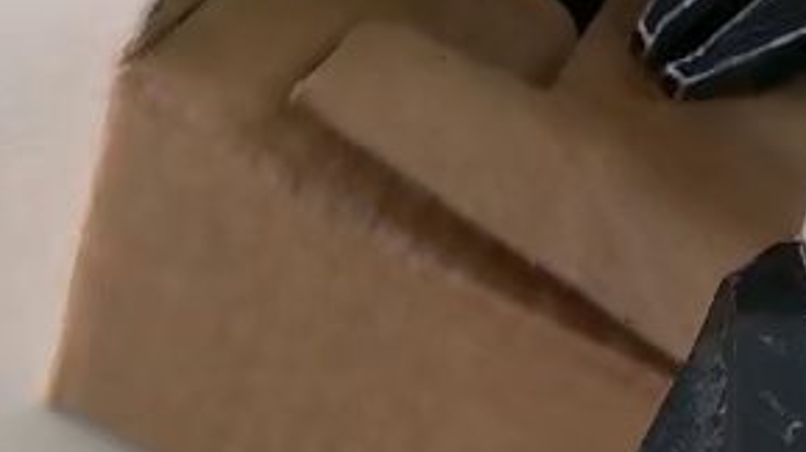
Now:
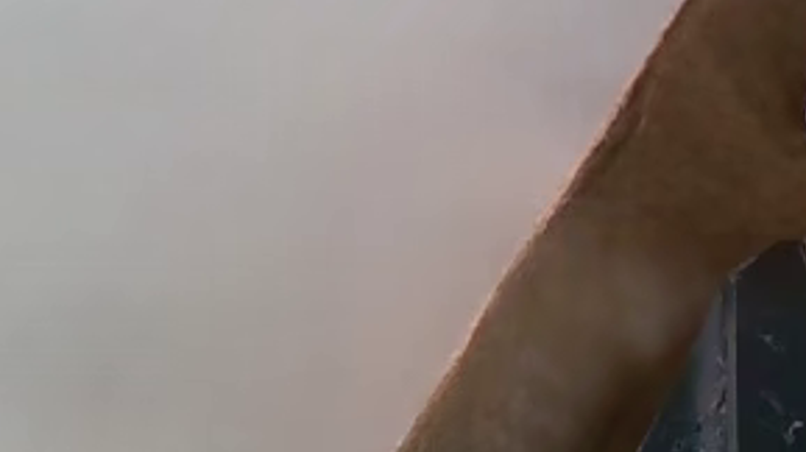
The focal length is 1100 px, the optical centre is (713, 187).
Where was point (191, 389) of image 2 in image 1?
out of view
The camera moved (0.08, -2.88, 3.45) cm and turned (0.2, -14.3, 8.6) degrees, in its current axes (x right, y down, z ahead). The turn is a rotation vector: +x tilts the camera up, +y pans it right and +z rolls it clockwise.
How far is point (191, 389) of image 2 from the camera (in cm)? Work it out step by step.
In image 1: out of view, so can't triangulate
Estimated depth ≈ 14.7 cm
